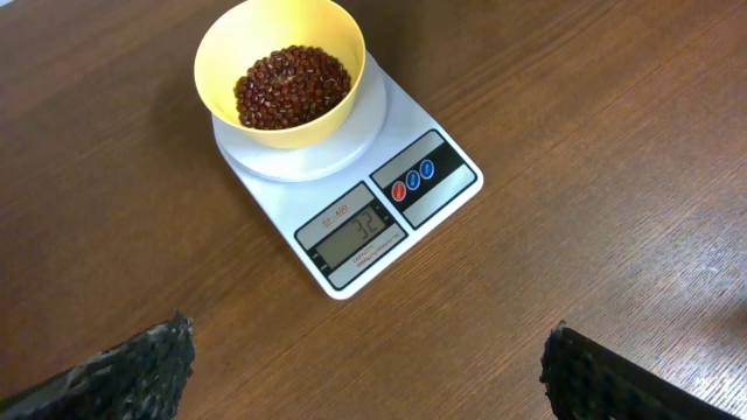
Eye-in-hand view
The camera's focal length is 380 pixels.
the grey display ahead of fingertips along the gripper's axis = 18.2cm
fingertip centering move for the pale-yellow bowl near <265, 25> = Left: 8.5cm, up: 7.3cm
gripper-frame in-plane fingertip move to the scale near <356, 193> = Left: 1.3cm, down: 4.5cm
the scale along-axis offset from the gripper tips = 19.9cm
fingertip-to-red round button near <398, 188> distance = 20.8cm
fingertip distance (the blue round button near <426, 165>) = 22.1cm
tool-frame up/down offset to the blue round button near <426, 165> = Down: 2.8cm
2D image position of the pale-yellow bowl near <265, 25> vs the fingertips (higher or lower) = Higher
